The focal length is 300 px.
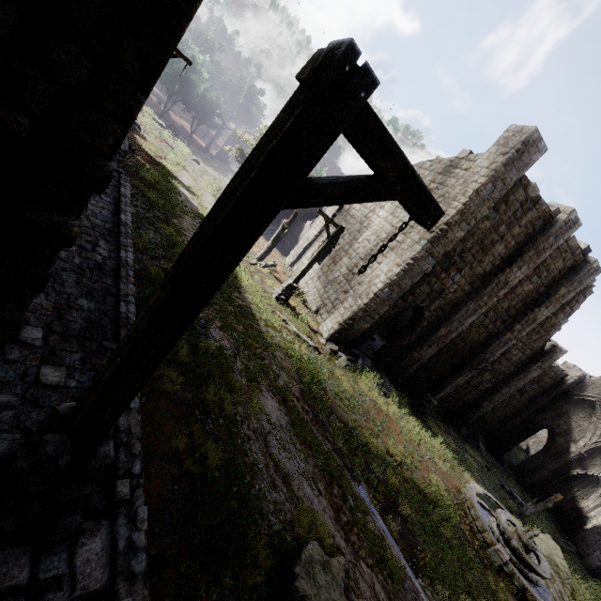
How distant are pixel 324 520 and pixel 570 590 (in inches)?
517

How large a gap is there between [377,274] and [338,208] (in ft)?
28.2

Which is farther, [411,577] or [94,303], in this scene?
[411,577]

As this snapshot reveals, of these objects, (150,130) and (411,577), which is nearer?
(411,577)

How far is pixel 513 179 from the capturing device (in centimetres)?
1260

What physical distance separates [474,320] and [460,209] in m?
7.41

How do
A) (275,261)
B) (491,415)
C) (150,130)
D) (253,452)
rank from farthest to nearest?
(150,130) → (491,415) → (275,261) → (253,452)

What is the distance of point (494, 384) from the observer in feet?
69.9

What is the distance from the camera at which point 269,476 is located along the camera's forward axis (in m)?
6.23

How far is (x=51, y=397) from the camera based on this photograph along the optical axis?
3951 mm

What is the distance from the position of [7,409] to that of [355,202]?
14.9 ft

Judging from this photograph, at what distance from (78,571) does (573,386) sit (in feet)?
100

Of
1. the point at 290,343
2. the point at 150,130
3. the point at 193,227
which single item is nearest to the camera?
the point at 290,343

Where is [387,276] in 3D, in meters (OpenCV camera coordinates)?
(4.10, -1.13, 14.17)

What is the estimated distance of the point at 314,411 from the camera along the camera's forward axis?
30.3ft

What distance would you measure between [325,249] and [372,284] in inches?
114

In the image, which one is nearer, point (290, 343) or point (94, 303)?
point (94, 303)

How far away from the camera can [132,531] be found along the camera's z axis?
339 cm

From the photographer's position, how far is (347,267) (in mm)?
17578

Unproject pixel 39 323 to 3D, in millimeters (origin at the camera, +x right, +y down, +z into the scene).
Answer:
(-4001, 353, 4613)

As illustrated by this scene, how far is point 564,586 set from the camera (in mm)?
11812

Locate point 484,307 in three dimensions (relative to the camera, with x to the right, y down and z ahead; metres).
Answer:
(9.93, 0.38, 16.25)

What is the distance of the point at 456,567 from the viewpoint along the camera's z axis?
8023mm
